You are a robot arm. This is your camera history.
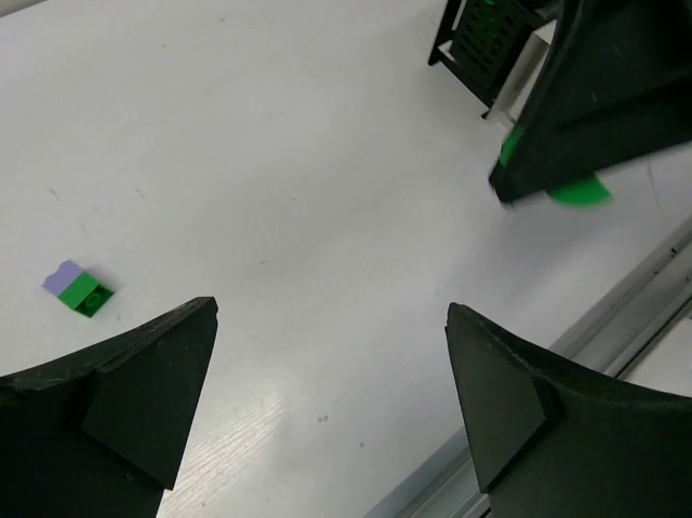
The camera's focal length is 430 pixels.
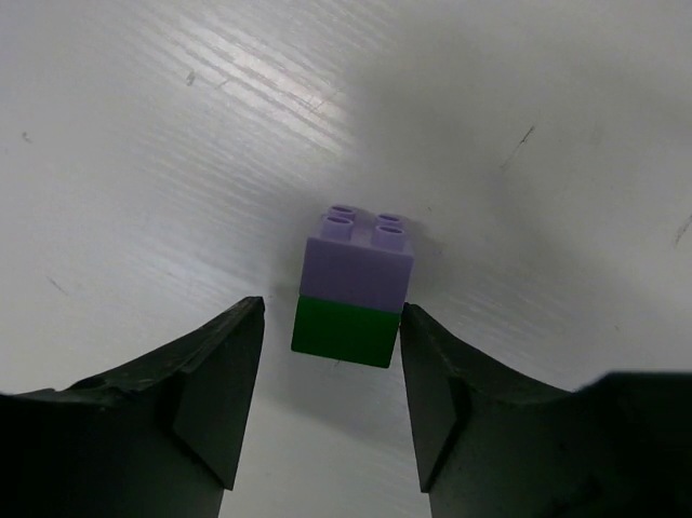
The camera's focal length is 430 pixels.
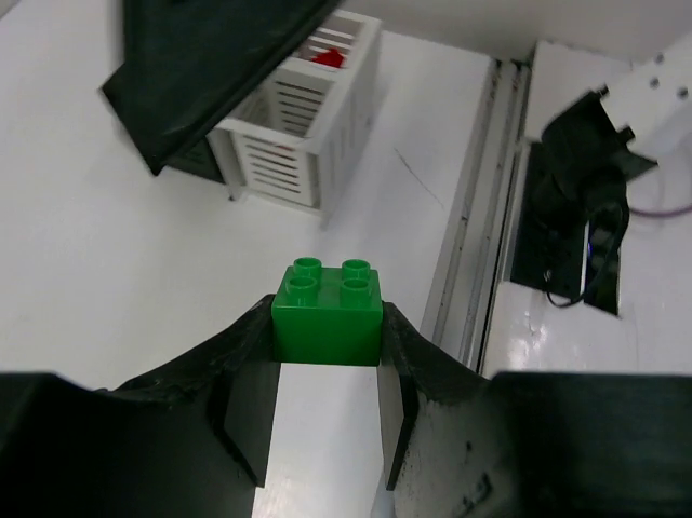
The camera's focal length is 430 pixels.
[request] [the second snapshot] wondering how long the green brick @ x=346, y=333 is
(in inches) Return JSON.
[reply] {"estimate_in": 1.2}
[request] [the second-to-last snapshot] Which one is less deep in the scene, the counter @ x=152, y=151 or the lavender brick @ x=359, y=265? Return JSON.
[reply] {"estimate": "lavender brick"}
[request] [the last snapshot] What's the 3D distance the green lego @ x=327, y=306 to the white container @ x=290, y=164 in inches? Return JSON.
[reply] {"estimate_in": 11.8}
